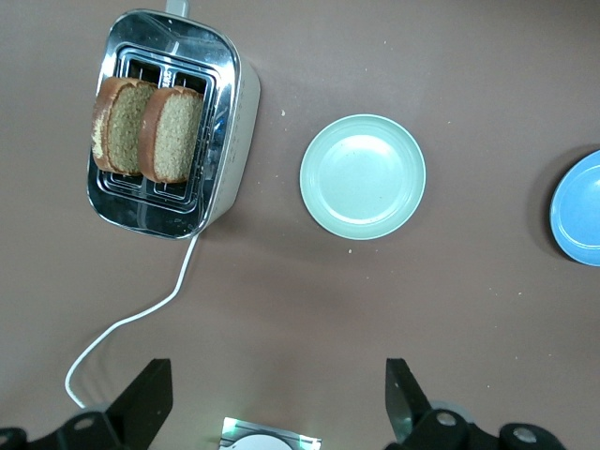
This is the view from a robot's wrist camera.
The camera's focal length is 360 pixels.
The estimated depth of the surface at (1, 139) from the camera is 23.4 inches.
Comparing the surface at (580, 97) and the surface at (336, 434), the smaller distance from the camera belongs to the surface at (580, 97).
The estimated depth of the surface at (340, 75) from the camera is 22.1 inches.
